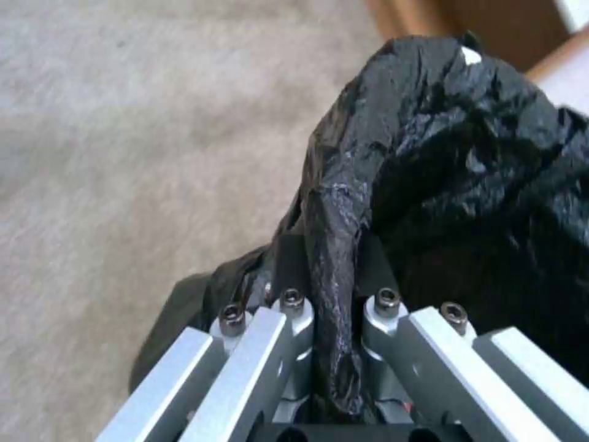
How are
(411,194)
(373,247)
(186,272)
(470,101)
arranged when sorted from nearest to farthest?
(373,247), (470,101), (411,194), (186,272)

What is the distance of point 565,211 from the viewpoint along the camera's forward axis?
0.169 metres

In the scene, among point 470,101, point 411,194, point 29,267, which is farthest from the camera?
point 29,267

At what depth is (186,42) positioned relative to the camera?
41.1cm

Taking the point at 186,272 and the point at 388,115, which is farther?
the point at 186,272

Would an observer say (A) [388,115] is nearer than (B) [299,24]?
Yes

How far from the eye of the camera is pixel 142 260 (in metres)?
0.314

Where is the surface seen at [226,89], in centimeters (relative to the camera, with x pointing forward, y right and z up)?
(42.5, -10.0, 14.3)

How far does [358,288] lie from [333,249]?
13 millimetres

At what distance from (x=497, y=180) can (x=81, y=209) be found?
0.353 metres

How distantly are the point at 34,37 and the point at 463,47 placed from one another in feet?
1.324

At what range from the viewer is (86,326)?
27.6 cm

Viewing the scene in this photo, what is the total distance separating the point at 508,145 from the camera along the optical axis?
0.163m

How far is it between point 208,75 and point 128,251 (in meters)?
0.211

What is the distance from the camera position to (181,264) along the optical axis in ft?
1.095

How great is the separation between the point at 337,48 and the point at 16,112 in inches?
19.35

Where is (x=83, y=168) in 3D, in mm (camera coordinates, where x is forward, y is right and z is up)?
(307, -220, 43)

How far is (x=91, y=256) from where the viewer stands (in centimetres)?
29.2

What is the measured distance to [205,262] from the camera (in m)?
0.348

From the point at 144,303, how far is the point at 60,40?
0.775ft

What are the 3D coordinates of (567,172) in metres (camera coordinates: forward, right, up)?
(0.164, 0.149, 0.021)

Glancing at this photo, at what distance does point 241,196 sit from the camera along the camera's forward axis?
395 mm

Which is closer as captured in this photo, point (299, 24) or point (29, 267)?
point (29, 267)
